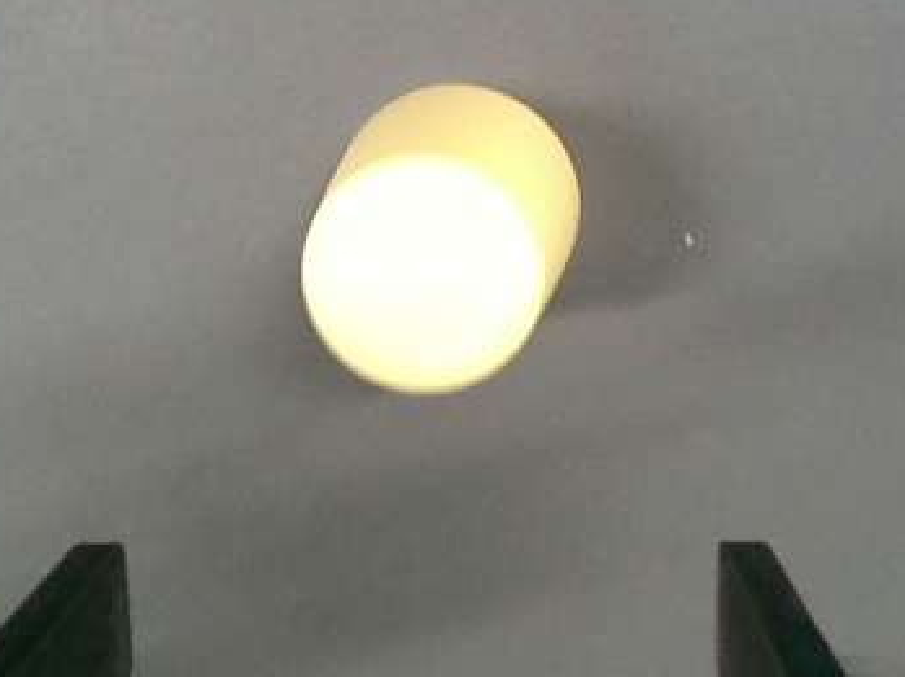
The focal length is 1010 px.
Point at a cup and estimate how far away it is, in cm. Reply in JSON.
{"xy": [436, 260], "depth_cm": 22.6}
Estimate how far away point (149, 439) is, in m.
0.336
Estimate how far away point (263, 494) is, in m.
0.338
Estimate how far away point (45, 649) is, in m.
0.124
